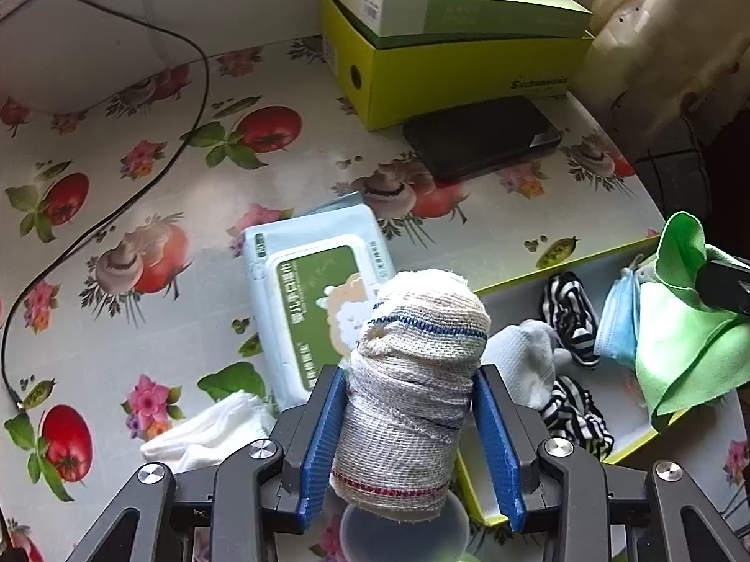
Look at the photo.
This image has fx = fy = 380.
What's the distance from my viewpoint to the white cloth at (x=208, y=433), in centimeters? 20.2 cm
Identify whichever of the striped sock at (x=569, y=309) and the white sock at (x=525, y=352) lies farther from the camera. The striped sock
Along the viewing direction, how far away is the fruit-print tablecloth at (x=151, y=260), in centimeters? 27.5 cm
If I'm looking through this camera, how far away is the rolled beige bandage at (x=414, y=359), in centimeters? 10.7 cm
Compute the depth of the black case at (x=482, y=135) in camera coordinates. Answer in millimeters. 358 mm
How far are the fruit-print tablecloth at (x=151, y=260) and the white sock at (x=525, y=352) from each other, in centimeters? 30.1 cm
